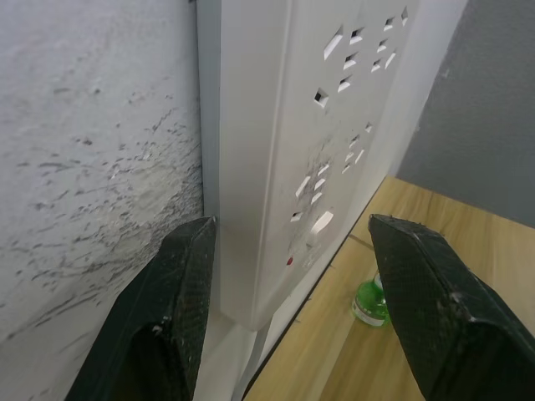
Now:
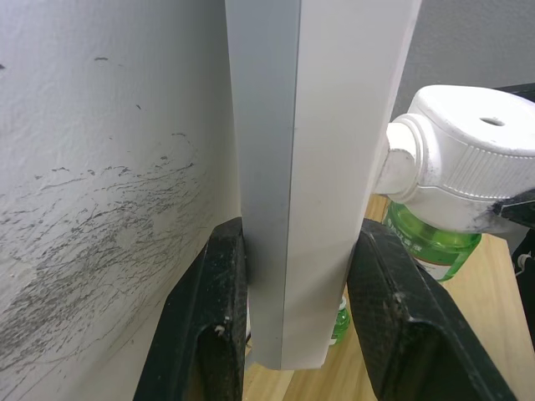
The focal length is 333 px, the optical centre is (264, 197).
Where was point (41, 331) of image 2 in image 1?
moved
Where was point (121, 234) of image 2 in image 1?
moved
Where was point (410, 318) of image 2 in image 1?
on the gripper
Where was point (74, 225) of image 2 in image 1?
moved
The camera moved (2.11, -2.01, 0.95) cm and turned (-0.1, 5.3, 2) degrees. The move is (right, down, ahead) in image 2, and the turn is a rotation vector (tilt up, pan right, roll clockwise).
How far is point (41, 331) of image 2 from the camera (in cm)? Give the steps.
Match in image 1: it moved, so can't triangulate
Depth ≈ 8.8 cm
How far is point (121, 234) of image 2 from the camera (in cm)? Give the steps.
Match in image 1: it moved, so can't triangulate
Depth ≈ 10.1 cm
